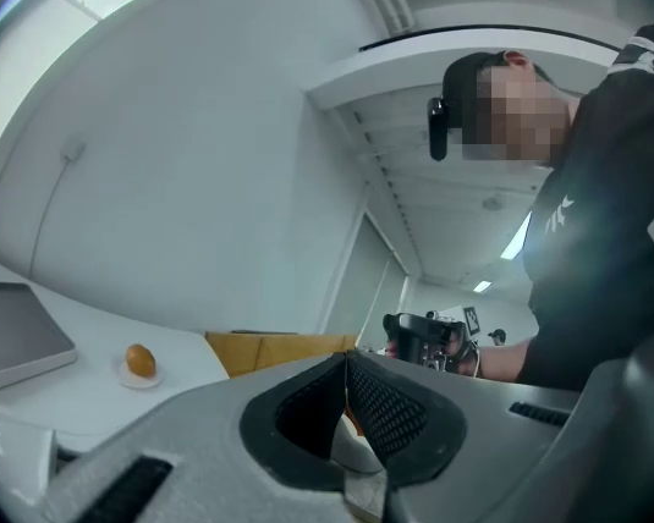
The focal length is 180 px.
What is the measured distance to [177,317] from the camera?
71.7cm

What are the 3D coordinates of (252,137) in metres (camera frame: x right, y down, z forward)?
(-0.403, -0.660, 0.842)

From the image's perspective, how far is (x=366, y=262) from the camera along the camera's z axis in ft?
7.565

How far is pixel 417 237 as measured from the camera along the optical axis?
104.85 inches

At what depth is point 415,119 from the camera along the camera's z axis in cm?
106.2

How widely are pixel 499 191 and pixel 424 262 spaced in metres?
2.172

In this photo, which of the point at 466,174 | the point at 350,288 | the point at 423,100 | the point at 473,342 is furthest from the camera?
the point at 350,288

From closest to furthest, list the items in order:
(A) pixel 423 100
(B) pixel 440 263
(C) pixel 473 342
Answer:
(C) pixel 473 342 < (A) pixel 423 100 < (B) pixel 440 263

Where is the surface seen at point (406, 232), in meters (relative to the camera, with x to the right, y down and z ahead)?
(1.171, -0.427, 2.567)

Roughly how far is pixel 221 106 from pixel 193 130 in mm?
196

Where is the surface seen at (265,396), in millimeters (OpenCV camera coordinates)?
(-25, 55, 64)

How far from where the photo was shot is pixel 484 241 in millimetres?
1945

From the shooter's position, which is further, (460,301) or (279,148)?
(460,301)

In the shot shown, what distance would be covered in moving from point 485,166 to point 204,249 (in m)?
2.046

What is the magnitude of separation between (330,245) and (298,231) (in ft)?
1.166

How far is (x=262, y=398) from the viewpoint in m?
0.062

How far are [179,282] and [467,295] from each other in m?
4.602

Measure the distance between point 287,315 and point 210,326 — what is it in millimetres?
533

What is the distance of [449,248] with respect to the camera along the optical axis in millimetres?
2503

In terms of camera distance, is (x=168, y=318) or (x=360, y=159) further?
(x=360, y=159)

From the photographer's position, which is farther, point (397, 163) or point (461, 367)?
point (397, 163)

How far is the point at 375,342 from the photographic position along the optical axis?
3.109 m

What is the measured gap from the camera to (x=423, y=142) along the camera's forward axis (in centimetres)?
121.9
